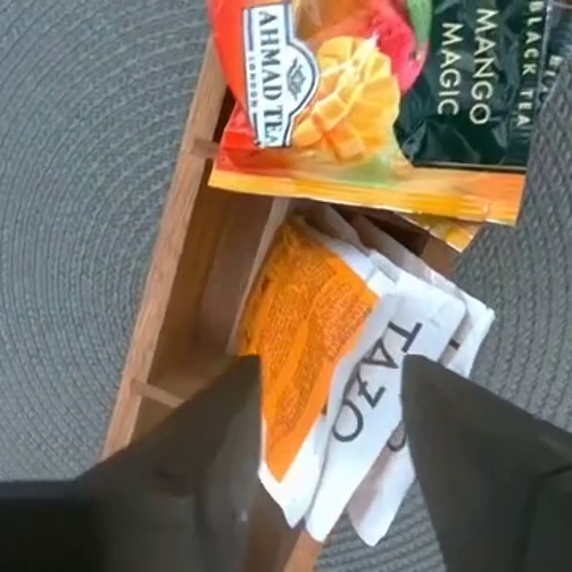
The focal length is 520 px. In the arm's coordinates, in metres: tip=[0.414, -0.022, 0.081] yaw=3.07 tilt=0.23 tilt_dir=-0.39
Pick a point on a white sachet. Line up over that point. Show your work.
White sachet: pixel (378, 498)
Going straight down, the gripper lands at: (346, 351)
Error right in the image ≈ 0.010 m
Error up in the image ≈ -0.034 m
Image right, in the arm's axes = (cos(yaw), sin(yaw)) = (cos(3.07), sin(3.07)) = (-0.997, 0.072)
Image up, in the arm's axes = (-sin(yaw), cos(yaw)) = (-0.072, -0.997)
Move = error right × image right + error up × image up = 0.010 × (-0.997, 0.072) + (-0.034) × (-0.072, -0.997) = (-0.008, 0.035) m
Target = tip + move = (0.414, -0.022) + (-0.008, 0.035) = (0.406, 0.013) m
Length of the move = √((-0.008)² + 0.035²) = 0.036 m
Lined up before the move (within 0.02 m)? 0.036 ≥ 0.02, so no
